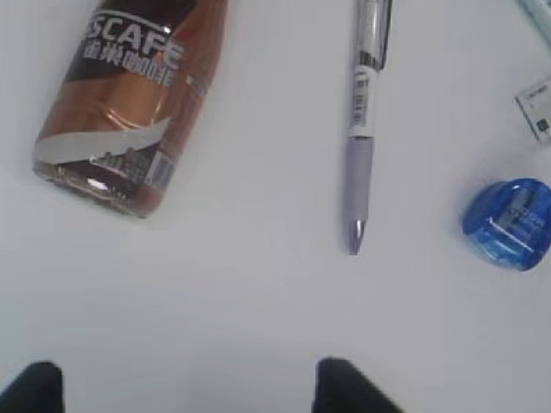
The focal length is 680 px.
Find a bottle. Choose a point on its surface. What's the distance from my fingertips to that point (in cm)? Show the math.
Where the fingertips would meet: pixel (189, 410), depth ≈ 12.0 cm
Bottle: pixel (137, 81), depth ≈ 26.4 cm
Ahead = object depth − fingertip depth = 26.4 − 12.0 = 14.4 cm
Right of the fingertips ≈ -1.7 cm
Down from the fingertips ≈ -8.9 cm
Straight-line distance = √(ahead² + right² + down²) = √(14.4² + (-1.7)² + (-8.9)²) = 17.0 cm
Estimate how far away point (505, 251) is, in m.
0.32
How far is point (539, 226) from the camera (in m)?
0.32
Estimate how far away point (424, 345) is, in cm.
33.3
